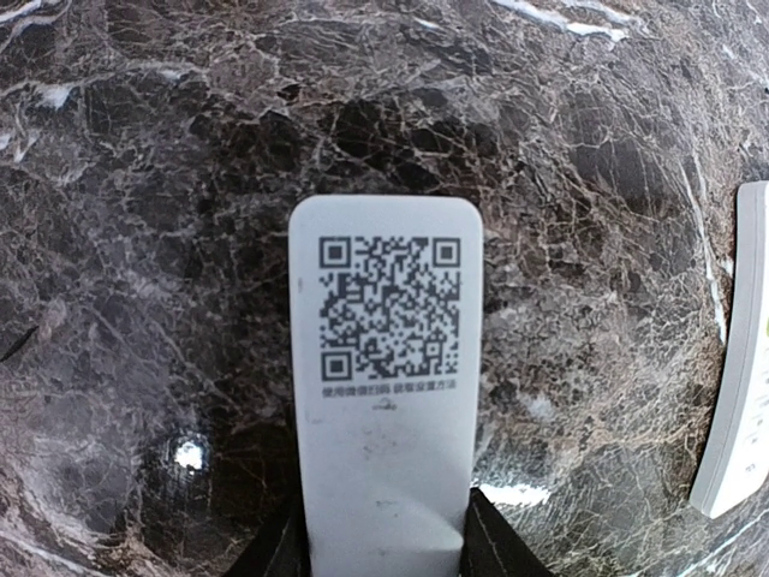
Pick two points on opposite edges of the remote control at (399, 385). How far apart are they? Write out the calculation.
True size ≈ 3.5 cm
Opposite edges: (294, 385), (477, 385)
Size in pixels = 477 - 294 = 183 px
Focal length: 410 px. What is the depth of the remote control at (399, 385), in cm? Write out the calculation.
Distance = focal length × true size / size in pixels = 410 × 3.5 / 183 = 7.8 cm
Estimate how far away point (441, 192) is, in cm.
9.2
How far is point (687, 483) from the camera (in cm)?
12.5
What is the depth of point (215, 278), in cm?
8.5
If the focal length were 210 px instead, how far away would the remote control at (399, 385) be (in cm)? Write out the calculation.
Distance = focal length × true size / size in pixels = 210 × 3.5 / 183 = 4.0 cm
